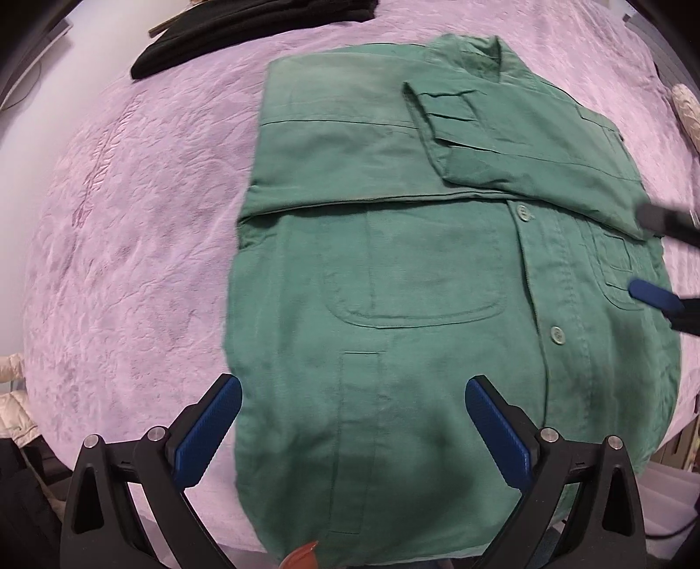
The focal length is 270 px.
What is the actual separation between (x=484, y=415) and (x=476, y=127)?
252mm

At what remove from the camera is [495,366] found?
16.2 cm

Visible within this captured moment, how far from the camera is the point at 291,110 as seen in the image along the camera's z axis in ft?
0.669

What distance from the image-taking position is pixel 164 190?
8.68 inches

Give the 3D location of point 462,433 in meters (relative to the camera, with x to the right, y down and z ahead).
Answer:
(0.074, 0.090, 0.151)

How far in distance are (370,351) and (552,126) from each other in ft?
1.054

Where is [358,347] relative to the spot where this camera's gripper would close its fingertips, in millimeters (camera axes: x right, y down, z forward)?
(6, -2, 40)

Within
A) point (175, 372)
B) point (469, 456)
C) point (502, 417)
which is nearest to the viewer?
point (502, 417)

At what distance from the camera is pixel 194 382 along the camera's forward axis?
0.186 metres

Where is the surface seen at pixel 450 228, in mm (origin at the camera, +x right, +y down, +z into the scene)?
(77, -52, 194)

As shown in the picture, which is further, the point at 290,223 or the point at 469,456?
the point at 290,223

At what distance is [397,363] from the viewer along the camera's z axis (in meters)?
0.167

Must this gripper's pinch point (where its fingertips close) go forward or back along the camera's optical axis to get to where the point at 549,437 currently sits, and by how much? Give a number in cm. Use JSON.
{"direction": "back", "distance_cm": 7.1}

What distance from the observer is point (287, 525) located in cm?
14.0

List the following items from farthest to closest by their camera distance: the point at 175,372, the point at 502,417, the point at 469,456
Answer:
the point at 175,372 > the point at 469,456 > the point at 502,417

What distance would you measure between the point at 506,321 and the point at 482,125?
19.3 centimetres

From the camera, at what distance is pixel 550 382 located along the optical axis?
152mm

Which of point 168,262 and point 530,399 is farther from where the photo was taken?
point 168,262

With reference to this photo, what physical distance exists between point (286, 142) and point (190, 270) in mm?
136

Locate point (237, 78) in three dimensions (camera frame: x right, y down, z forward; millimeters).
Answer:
(-141, -276, 240)

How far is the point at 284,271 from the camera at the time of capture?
182mm

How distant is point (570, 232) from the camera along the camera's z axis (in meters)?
0.192

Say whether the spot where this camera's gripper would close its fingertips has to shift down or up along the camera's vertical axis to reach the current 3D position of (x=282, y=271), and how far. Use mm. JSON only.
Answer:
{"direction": "up", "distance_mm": 51}

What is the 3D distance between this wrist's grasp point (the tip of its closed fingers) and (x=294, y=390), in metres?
0.051

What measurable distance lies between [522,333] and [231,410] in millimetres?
190

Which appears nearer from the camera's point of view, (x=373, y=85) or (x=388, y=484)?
(x=388, y=484)

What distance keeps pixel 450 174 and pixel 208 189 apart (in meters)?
0.217
